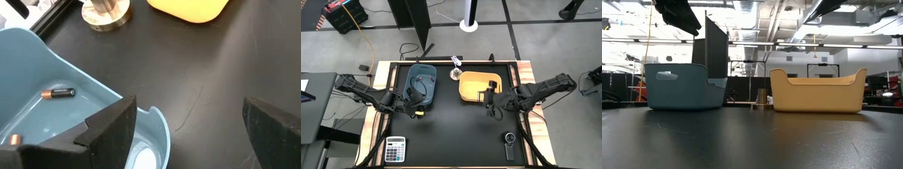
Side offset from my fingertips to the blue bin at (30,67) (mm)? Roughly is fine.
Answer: left: 230mm
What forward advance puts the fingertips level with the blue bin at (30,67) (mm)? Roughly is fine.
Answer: 216mm
